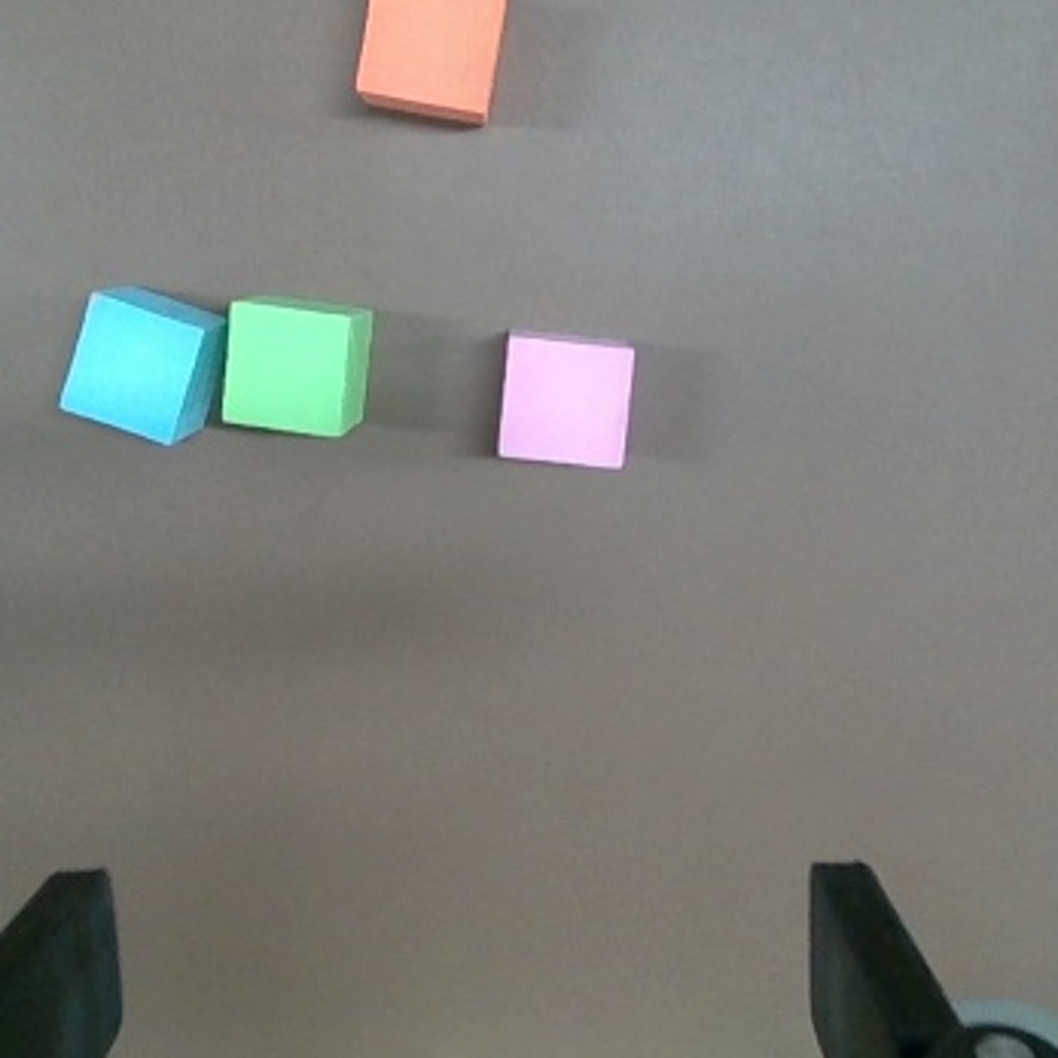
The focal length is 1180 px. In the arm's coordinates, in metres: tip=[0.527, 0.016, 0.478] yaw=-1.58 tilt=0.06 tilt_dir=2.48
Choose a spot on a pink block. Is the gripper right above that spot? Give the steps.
Pink block: pixel (568, 385)
Going straight down, the gripper lands at: (543, 435)
Gap right in the picture ≈ 0.013 m
Gap up in the picture ≈ 0.025 m
Picture right, in the arm's axes = (cos(yaw), sin(yaw)) = (cos(-1.58), sin(-1.58)) = (-0.009, -1.000)
Picture up, in the arm's axes = (-sin(yaw), cos(yaw)) = (1.000, -0.009)
Move = gap right * picture right + gap up * picture up = 0.013 * (-0.009, -1.000) + 0.025 * (1.000, -0.009) = (0.025, -0.013) m
Target = tip + move = (0.527, 0.016) + (0.025, -0.013) = (0.552, 0.003) m
Distance to move = sqrt(0.025^2 + (-0.013)^2) = 0.028 m
Lined up (within 0.02 m)? 0.028 >= 0.02, so no
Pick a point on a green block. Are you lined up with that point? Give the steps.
Green block: pixel (297, 355)
Going straight down, the gripper lands at: (543, 435)
Gap right in the picture ≈ -0.118 m
Gap up in the picture ≈ 0.042 m
Picture right, in the arm's axes = (cos(yaw), sin(yaw)) = (cos(-1.58), sin(-1.58)) = (-0.009, -1.000)
Picture up, in the arm's axes = (-sin(yaw), cos(yaw)) = (1.000, -0.009)
Move = gap right * picture right + gap up * picture up = -0.118 * (-0.009, -1.000) + 0.042 * (1.000, -0.009) = (0.043, 0.118) m
Target = tip + move = (0.527, 0.016) + (0.043, 0.118) = (0.570, 0.134) m
Distance to move = sqrt(0.043^2 + 0.118^2) = 0.126 m
Lined up (within 0.02 m)? 0.126 >= 0.02, so no
